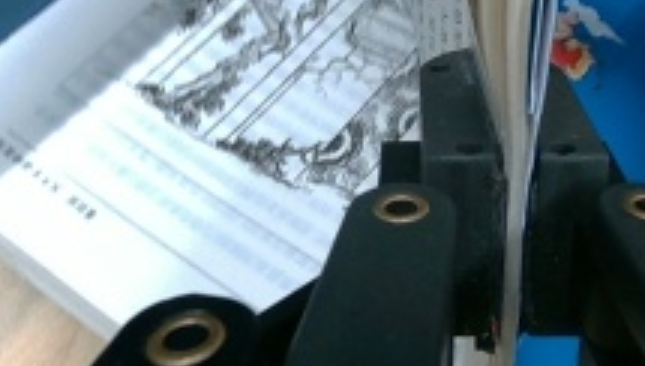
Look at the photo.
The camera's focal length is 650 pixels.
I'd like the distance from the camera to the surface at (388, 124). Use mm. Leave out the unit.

213

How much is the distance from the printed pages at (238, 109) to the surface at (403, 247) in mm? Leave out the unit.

150

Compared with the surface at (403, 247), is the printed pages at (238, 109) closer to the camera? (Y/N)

N.

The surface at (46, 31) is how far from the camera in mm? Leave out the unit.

193

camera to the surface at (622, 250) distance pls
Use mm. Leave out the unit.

66

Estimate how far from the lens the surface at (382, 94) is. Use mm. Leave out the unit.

216

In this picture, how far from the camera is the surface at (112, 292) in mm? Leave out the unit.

198

